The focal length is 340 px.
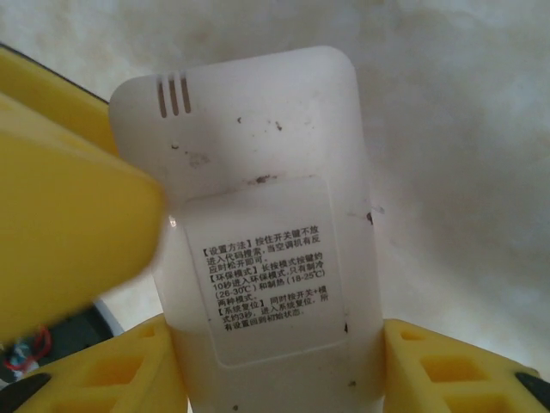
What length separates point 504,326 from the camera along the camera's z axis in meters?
0.14

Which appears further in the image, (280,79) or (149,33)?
(149,33)

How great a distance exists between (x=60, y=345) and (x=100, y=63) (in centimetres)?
22.1

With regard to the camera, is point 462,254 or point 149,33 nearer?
point 462,254

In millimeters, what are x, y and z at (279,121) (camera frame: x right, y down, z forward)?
(1, -18, 70)

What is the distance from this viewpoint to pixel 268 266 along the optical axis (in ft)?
0.25

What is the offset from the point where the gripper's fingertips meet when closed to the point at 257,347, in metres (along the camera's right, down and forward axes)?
(-0.005, -0.003, -0.014)

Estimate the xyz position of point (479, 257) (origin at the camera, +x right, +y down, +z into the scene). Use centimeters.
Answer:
(9.1, 2.1, 14.8)

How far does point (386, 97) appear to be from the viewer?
170 mm

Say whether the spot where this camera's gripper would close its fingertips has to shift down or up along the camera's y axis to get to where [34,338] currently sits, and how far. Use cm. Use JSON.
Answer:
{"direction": "down", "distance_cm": 6.5}

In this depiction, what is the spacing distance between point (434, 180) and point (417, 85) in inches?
1.86

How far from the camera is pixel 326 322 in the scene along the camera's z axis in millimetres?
79

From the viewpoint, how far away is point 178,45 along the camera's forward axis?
232 millimetres

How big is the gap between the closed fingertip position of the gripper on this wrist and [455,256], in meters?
0.10

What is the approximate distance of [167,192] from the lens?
7.1 cm

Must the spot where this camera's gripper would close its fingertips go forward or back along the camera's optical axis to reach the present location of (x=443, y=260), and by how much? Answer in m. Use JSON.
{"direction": "forward", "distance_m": 0.061}

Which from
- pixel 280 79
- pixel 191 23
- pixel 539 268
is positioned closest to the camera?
pixel 280 79

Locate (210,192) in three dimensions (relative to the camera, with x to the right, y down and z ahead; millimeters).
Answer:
(-13, -4, 71)

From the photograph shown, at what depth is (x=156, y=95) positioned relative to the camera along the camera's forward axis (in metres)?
0.07

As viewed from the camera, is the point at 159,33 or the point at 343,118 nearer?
the point at 343,118

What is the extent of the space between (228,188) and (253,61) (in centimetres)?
2.8

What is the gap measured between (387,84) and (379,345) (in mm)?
133

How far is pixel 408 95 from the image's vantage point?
16.5cm

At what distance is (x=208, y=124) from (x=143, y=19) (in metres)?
0.23

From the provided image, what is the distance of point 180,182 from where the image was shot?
0.230ft

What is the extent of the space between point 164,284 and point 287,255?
0.095ft

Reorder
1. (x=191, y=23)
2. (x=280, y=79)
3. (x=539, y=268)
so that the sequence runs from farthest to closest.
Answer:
1. (x=191, y=23)
2. (x=539, y=268)
3. (x=280, y=79)
